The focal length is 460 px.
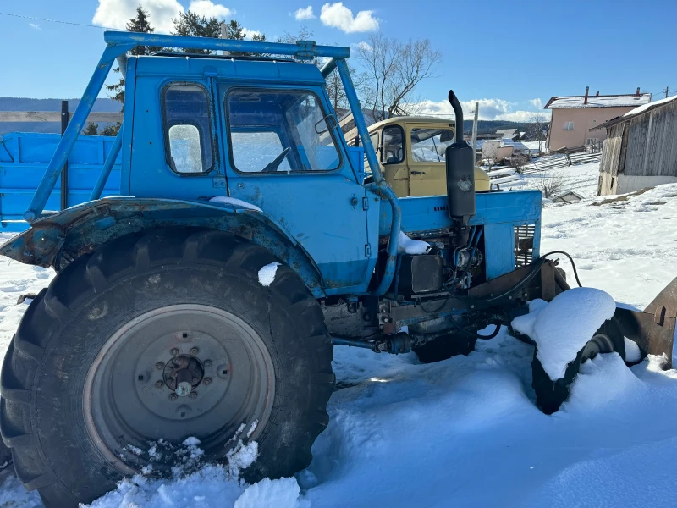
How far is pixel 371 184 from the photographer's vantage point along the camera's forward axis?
2.94 meters

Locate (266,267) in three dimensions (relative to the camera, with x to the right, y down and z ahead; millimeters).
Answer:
(-360, 65, 2283)

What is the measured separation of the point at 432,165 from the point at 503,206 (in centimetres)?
399

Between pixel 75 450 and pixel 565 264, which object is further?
pixel 565 264

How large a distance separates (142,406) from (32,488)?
1.80 feet

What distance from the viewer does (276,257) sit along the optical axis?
240 cm

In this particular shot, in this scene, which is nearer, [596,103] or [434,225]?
[434,225]

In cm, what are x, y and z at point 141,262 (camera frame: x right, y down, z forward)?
(-90, 4, 210)

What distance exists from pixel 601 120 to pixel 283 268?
5052cm

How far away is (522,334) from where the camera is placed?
3.39 metres

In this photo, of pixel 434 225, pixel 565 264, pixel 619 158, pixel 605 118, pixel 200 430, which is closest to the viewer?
pixel 200 430

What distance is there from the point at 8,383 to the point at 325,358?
1.42 m

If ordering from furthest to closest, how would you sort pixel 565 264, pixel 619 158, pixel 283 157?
1. pixel 619 158
2. pixel 565 264
3. pixel 283 157

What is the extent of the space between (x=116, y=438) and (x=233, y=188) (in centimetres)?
141

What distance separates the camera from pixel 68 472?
2.06 metres

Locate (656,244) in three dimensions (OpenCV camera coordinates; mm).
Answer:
(5648, -173, 8164)

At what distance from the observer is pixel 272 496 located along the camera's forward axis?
2.13 m

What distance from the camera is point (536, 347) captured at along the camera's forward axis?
314 centimetres

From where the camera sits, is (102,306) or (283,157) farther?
(283,157)

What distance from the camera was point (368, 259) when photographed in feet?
9.71

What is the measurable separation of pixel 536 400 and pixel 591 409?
0.35m

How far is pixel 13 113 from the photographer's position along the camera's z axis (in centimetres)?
705

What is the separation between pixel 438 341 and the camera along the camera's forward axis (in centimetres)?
407
